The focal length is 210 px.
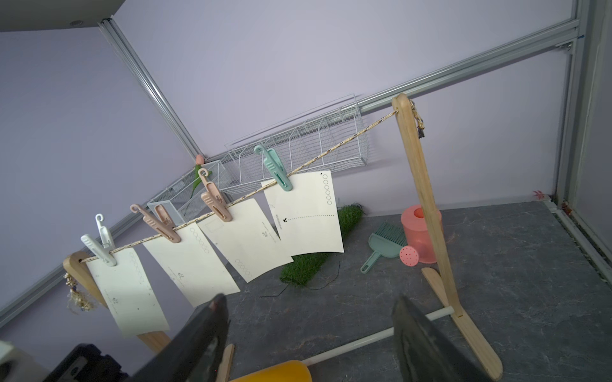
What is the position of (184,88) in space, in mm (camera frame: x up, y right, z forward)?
(351, -474, 824)

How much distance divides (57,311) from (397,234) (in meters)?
0.977

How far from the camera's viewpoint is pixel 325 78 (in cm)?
60.9

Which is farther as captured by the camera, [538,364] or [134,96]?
[134,96]

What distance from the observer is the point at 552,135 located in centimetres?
50.0

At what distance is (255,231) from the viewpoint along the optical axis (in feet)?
1.089

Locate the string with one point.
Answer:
(331, 151)

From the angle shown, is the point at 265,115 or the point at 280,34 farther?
the point at 265,115

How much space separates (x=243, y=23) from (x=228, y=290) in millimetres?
654

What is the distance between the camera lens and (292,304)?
0.651 metres

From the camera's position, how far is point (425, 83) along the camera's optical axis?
53.0 cm

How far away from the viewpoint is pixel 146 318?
355mm

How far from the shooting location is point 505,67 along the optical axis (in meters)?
0.469

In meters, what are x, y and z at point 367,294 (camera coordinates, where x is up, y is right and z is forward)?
(-0.275, 0.161, 0.579)

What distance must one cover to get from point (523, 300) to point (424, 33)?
56.7 cm

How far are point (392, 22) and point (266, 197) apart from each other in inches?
18.93

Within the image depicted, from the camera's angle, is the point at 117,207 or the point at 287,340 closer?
the point at 287,340

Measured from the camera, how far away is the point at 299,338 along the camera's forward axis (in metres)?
0.562
